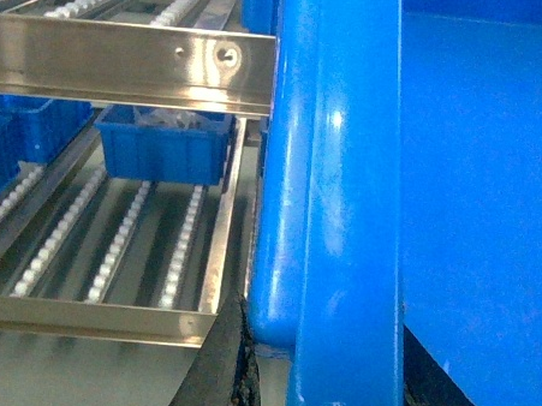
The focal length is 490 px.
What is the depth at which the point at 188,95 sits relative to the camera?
0.587 m

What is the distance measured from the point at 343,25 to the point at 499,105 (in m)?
0.217

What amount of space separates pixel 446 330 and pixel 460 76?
14.1cm

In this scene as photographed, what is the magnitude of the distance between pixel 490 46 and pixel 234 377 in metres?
0.271

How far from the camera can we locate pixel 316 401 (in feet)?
0.212

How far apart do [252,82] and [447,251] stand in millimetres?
382

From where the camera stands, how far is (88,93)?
586 mm

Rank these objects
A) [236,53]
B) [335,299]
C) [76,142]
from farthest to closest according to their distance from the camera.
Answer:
[76,142], [236,53], [335,299]

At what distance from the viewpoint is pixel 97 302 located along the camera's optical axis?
0.982 m

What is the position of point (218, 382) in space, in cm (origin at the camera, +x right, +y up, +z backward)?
(-0.8, -2.8, -7.6)

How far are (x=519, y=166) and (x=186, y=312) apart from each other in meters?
0.803

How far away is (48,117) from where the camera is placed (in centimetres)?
133.3

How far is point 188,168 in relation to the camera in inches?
51.97

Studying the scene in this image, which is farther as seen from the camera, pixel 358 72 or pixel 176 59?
pixel 176 59

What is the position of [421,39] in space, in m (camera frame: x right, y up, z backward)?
(0.086, 0.094, -0.279)

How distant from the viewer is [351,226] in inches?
2.90

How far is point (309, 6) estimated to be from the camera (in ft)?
0.289

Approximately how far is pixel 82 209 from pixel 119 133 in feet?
0.719

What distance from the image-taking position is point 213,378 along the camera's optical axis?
0.076 m

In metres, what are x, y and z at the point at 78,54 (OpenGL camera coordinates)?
(-0.226, 0.175, -0.569)

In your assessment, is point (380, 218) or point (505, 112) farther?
point (505, 112)

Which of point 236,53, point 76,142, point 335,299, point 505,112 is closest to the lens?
point 335,299

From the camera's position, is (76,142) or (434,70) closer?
(434,70)
